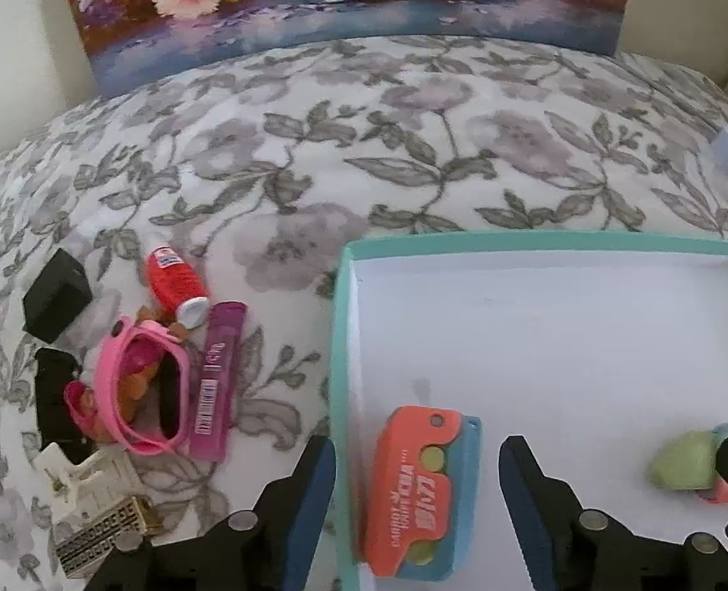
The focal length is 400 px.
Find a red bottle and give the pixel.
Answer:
(175, 285)

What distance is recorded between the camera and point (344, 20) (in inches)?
12.92

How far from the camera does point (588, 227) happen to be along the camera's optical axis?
210 mm

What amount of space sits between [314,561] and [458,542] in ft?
0.218

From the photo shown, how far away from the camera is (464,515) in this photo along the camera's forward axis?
0.434ft

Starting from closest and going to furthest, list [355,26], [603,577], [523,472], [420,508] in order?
1. [603,577]
2. [523,472]
3. [420,508]
4. [355,26]

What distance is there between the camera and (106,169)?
0.295m

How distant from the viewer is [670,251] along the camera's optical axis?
0.176 metres

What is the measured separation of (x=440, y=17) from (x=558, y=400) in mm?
364

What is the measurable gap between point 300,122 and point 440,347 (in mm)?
200

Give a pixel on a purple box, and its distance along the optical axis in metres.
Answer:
(216, 379), 0.179 metres

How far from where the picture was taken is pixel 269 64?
0.332m

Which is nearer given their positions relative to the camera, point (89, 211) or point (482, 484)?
point (482, 484)

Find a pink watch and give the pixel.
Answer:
[142,392]

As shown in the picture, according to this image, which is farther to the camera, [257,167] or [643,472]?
[257,167]

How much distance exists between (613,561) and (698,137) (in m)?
0.389

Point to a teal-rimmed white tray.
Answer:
(345, 353)

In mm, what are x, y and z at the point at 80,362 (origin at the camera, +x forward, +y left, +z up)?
(207, 185, -36)

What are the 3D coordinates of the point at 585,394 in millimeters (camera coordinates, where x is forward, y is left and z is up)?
(162, -105, -45)

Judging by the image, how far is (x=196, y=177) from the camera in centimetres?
26.3

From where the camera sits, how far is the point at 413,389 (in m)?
0.174
